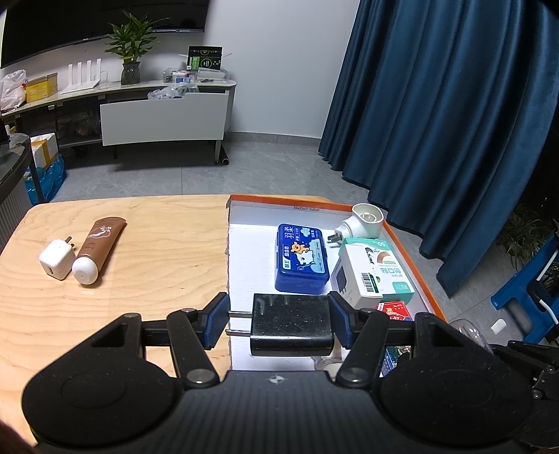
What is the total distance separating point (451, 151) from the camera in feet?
2.95

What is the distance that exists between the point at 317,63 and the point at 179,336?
177.6cm

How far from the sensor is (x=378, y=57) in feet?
3.70

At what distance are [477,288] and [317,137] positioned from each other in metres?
1.46

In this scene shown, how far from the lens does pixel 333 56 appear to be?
53.91 inches

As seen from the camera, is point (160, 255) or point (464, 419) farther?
point (160, 255)

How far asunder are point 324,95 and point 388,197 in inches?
33.66

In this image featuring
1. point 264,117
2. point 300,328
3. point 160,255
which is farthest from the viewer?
point 264,117

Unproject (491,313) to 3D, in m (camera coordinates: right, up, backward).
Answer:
(0.978, -0.342, -0.861)

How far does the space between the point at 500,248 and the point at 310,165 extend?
1489 millimetres

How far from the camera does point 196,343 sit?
0.08 meters

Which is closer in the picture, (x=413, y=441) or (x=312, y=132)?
(x=413, y=441)

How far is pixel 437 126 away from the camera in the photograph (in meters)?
0.88

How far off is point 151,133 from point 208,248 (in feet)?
3.26

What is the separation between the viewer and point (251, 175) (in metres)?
1.35

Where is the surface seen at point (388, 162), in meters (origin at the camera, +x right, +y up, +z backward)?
(0.560, 0.388, -1.204)

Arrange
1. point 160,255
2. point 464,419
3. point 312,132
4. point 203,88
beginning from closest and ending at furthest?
1. point 464,419
2. point 160,255
3. point 203,88
4. point 312,132

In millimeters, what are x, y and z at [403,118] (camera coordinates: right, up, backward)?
(604, 584, -1064)

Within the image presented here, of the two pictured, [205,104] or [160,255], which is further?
[205,104]

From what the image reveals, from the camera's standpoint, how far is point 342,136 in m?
1.47

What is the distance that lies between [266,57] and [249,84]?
0.21 metres

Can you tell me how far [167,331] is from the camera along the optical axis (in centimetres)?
9.0

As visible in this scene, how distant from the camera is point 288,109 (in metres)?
1.60
